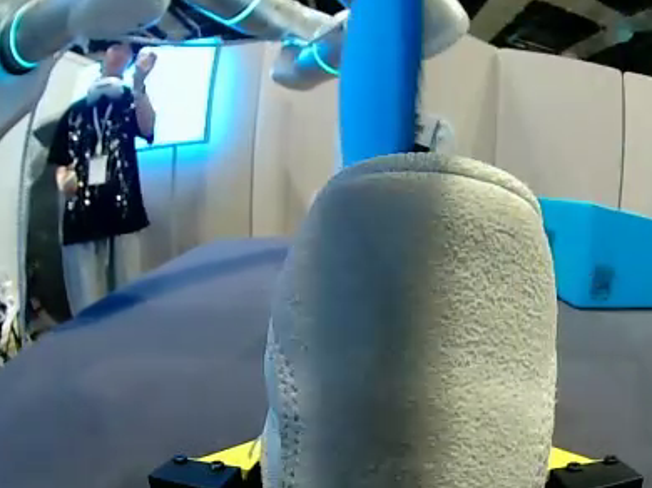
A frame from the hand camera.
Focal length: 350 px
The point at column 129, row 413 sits 17.9 centimeters from the camera.
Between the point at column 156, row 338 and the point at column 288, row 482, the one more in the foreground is the point at column 288, row 482.
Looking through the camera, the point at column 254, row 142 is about 201.0 centimeters away.
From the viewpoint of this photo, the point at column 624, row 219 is 34.2 centimeters away.
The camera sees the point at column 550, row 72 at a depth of 158.7 centimeters.
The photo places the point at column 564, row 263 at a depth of 40.4 centimeters.
